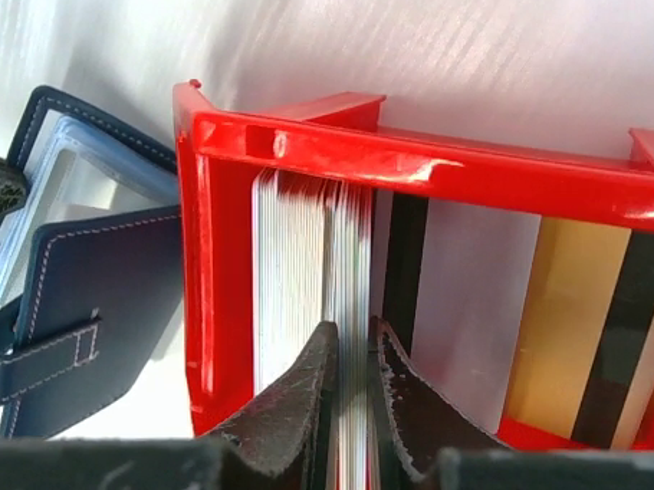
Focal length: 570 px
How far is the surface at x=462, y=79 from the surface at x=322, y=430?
Roughly 0.133 m.

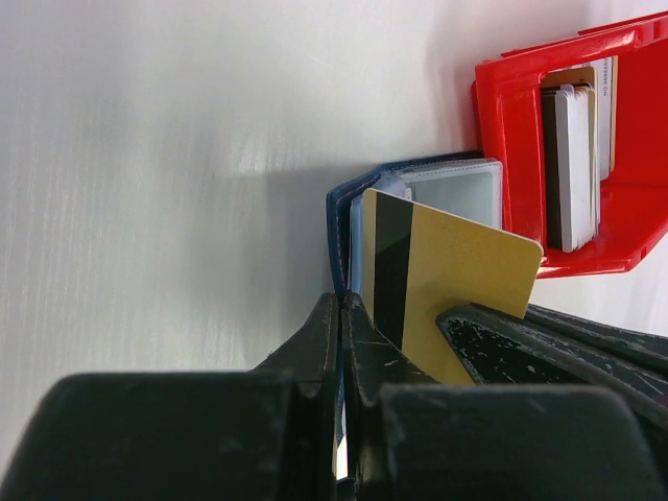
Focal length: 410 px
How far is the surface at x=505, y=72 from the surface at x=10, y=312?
Roughly 0.220 m.

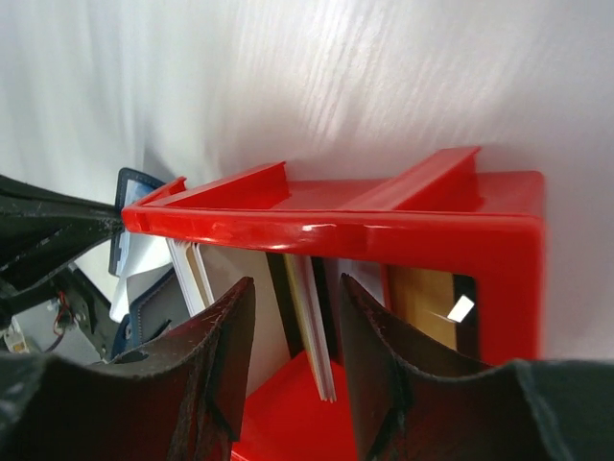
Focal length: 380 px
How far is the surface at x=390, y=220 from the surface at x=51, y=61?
Roughly 0.346 m.

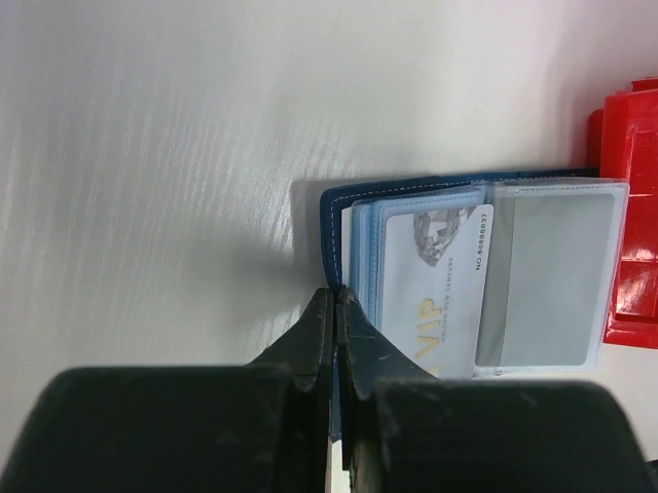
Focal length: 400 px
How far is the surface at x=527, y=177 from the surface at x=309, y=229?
Roughly 0.107 m.

